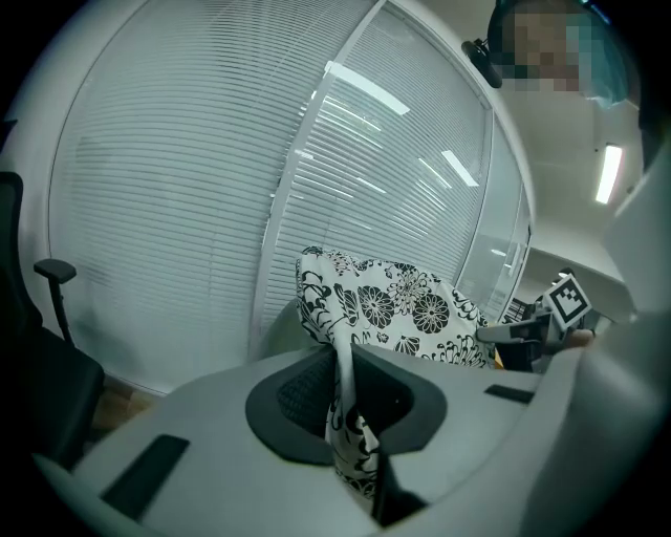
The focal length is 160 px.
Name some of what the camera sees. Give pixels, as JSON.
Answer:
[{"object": "fabric", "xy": [408, 310]}, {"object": "chair armrest", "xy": [53, 272]}]

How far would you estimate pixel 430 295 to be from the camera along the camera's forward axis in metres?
0.26

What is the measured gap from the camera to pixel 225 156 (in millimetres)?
323

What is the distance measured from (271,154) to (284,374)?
1.619ft

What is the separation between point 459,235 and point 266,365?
1.03 m

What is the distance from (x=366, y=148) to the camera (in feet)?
1.36

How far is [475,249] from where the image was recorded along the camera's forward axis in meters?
0.77

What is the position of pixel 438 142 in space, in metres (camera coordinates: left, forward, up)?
(-0.379, 0.435, 0.470)

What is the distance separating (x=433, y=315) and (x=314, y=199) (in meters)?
0.42

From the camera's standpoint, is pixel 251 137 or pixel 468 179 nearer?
pixel 251 137

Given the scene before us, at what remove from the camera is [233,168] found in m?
0.34

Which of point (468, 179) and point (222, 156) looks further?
point (468, 179)

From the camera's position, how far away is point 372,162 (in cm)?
44.6

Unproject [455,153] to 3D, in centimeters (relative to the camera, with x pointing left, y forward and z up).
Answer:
(-48.5, 47.1, 46.9)

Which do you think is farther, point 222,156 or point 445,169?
point 445,169

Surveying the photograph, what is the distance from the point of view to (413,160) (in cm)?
46.9

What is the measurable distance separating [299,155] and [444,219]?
2.234ft

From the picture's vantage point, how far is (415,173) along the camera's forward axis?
1.638 feet
